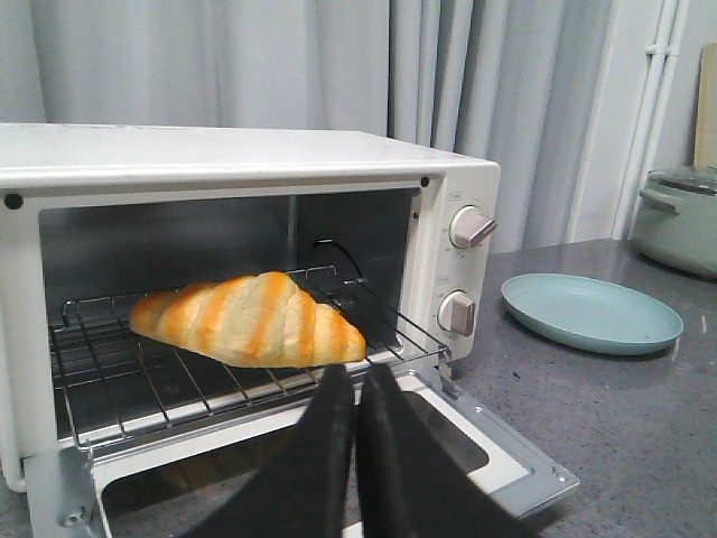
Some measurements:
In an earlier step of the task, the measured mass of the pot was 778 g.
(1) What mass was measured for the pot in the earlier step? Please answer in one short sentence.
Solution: The measured mass of the pot was 778 g.
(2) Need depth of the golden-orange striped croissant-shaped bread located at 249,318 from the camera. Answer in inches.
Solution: Around 13.6 in
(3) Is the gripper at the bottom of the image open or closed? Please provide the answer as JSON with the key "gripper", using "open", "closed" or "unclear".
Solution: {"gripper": "unclear"}
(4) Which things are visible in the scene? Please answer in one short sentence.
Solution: The scene shows a croissant-shaped bread on the rack of an open white toaster oven, a light blue plate, a lidded pot, a dark grey surface and a pale curtain.
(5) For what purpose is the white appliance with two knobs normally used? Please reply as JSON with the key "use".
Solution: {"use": "toasting, baking or heating food"}
